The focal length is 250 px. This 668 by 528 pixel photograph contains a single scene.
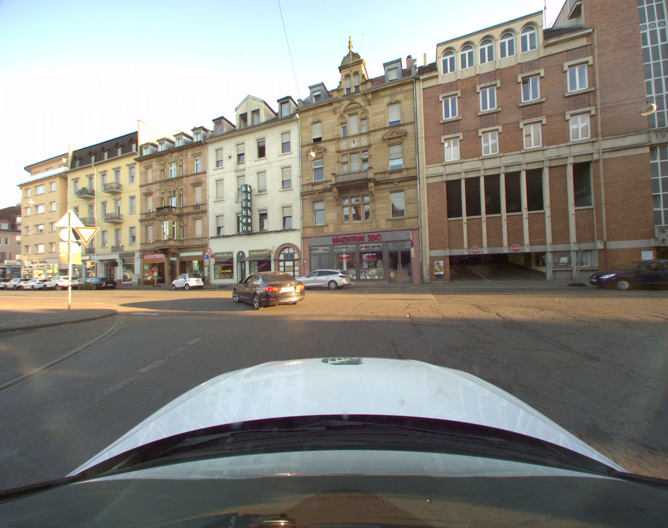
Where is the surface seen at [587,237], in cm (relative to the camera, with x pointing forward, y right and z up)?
(1674, 1664, 169)

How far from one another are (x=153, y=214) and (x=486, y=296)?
36196mm

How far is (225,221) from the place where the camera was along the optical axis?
88.0 feet

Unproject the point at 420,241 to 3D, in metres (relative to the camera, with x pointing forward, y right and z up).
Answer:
(20.07, 6.60, 1.63)

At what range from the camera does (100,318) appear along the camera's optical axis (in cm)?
897

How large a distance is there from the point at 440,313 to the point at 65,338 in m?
10.1

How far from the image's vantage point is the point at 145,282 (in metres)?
31.1

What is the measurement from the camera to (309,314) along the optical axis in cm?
803

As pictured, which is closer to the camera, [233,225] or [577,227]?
[577,227]

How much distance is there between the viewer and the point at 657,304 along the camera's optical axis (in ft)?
25.2

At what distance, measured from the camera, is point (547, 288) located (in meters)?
14.1

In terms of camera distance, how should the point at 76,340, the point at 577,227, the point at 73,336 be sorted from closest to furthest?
the point at 76,340 < the point at 73,336 < the point at 577,227

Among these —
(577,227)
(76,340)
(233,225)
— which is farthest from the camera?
(233,225)

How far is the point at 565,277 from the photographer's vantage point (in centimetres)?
1714

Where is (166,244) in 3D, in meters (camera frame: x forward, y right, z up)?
(28.70, -19.77, 2.08)

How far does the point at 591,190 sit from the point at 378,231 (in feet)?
47.7

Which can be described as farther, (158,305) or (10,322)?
(158,305)

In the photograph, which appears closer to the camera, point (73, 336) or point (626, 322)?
point (626, 322)

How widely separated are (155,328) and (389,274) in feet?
54.9

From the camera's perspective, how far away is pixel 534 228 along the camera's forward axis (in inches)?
698

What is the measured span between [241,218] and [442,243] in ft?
66.6

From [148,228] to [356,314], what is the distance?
3474 cm

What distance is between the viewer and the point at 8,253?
45.9 meters
